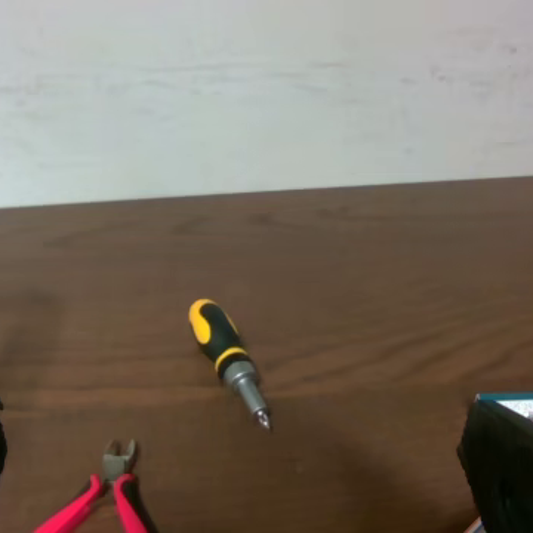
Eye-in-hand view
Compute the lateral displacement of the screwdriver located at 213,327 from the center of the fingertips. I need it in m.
Left by 0.012 meters.

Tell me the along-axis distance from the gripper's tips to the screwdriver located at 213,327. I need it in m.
0.228 meters.

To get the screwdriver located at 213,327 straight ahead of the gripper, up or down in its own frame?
Down.

